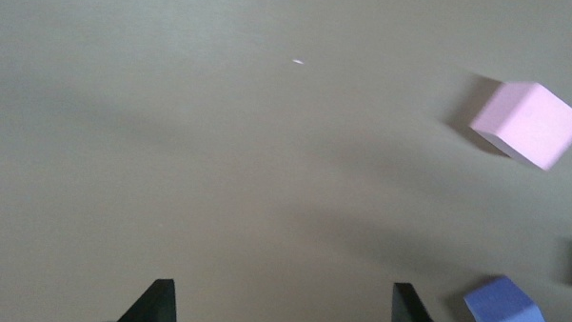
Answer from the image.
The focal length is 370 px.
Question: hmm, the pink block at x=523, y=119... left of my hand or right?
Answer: right

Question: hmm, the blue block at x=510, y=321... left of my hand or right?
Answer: right

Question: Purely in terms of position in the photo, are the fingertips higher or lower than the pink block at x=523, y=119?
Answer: lower

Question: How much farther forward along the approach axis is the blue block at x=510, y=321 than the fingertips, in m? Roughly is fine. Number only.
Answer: 0.22

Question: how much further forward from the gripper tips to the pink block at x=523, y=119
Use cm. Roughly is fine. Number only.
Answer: 19

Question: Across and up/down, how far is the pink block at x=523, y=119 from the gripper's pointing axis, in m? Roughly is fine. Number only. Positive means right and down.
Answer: [0.21, -0.09]

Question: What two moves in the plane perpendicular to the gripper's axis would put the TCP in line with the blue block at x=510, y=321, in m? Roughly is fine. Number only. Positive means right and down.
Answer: [0.23, 0.13]

